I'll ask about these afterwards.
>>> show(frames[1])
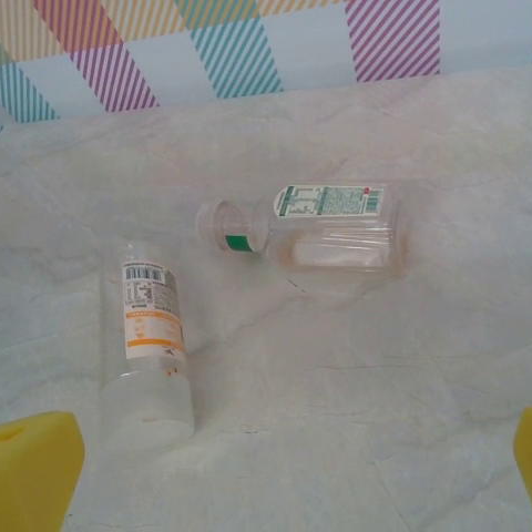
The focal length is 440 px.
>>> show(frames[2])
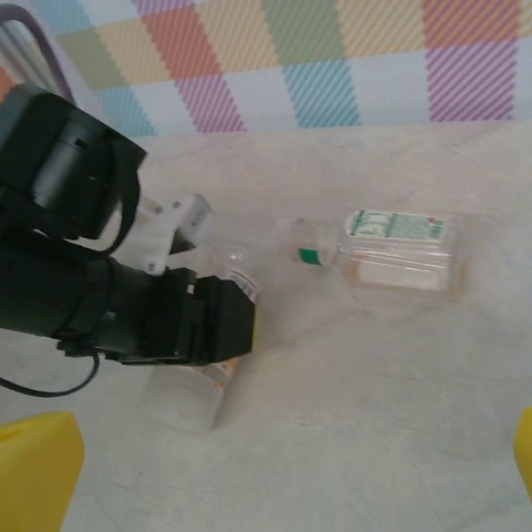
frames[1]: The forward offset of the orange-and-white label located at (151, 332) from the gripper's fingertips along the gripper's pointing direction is 17.2 cm.
